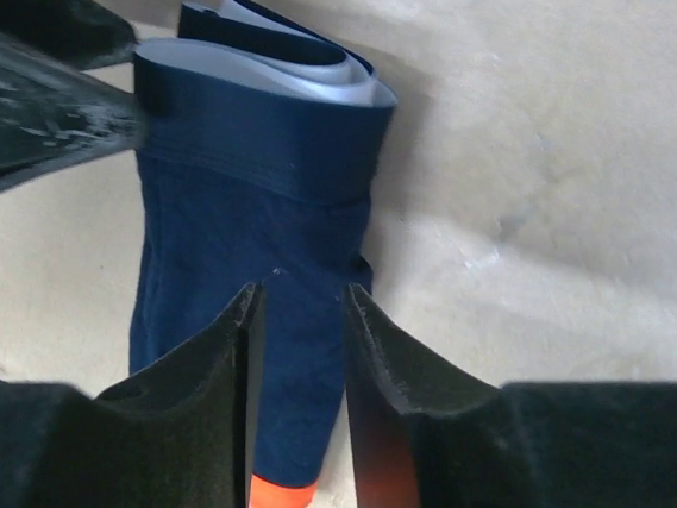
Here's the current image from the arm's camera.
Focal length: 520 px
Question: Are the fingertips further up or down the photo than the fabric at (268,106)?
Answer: down

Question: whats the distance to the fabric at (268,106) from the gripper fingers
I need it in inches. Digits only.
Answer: 2.1

